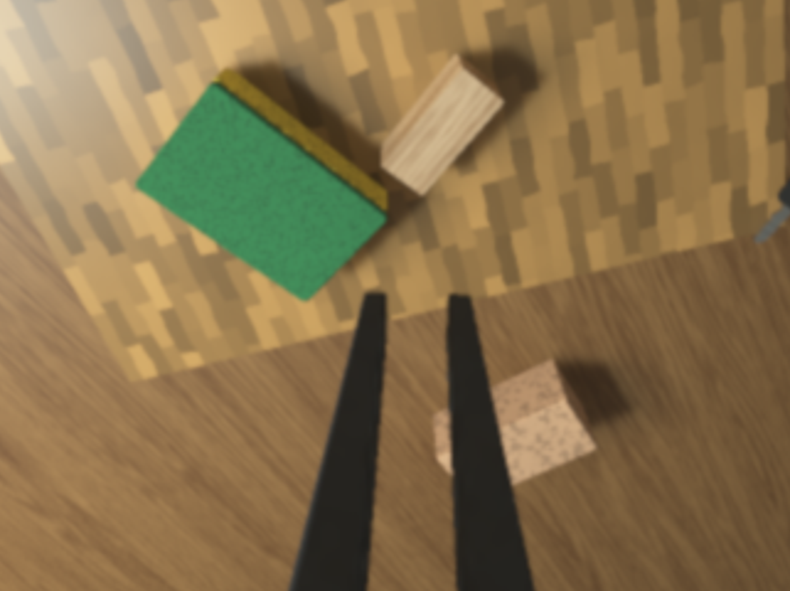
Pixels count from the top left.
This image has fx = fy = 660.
left or right to line up w/ the box at <532, 422>? right
How far off are the gripper fingertips from the block at <439, 124>? Give it in mm. 203 mm
The sponge at <264, 188>, relative to the gripper: left side or right side? left
